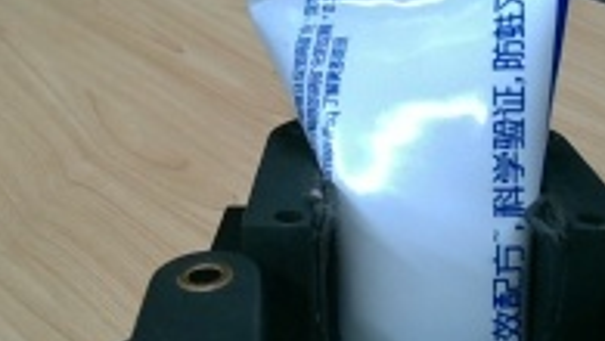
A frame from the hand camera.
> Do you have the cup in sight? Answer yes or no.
No
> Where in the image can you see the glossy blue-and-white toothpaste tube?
x=404, y=57
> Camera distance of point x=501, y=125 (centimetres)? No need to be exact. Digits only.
7
